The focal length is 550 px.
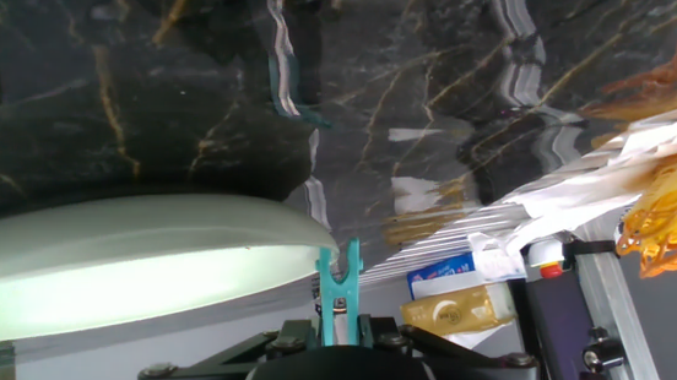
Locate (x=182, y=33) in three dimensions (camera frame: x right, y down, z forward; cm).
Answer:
(-3.3, -3.4, 11.9)

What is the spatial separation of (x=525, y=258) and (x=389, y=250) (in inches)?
13.91

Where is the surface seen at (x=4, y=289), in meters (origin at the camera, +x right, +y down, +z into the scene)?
(-0.169, 0.050, 0.286)

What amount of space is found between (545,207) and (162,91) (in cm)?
36.9

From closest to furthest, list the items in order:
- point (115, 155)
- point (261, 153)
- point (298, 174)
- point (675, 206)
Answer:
point (115, 155) → point (261, 153) → point (298, 174) → point (675, 206)

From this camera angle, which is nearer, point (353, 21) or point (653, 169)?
point (353, 21)

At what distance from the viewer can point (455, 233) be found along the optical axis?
0.526 m

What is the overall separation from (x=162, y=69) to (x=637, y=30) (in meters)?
0.139

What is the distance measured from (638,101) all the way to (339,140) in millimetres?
135

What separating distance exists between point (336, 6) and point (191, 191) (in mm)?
125

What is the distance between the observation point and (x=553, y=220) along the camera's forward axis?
0.481m

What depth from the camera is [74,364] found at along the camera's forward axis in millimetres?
947

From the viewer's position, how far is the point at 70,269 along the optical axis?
0.169 metres

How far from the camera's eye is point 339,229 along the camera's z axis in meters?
0.375

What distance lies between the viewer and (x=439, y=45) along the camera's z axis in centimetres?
14.9

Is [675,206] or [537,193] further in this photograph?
[537,193]

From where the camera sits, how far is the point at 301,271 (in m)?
0.312

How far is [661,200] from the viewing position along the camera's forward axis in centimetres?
33.6

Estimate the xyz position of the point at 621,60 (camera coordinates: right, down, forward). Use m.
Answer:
(0.097, -0.045, 0.189)

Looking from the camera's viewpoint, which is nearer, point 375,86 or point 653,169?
point 375,86

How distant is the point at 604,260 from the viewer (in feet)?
1.937

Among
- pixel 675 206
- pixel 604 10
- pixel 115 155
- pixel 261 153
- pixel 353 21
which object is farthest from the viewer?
pixel 675 206

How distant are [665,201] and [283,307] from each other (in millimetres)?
660
